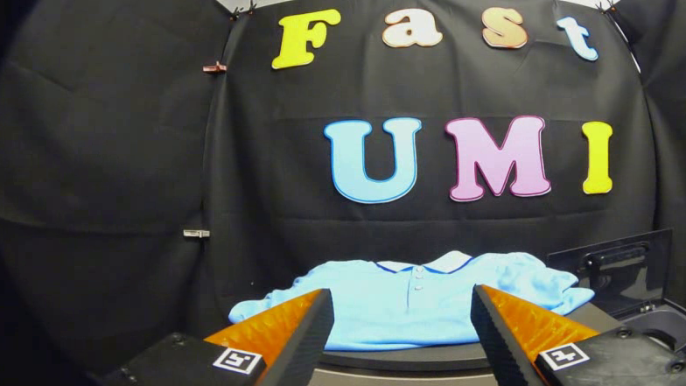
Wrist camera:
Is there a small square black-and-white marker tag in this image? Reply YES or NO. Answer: YES
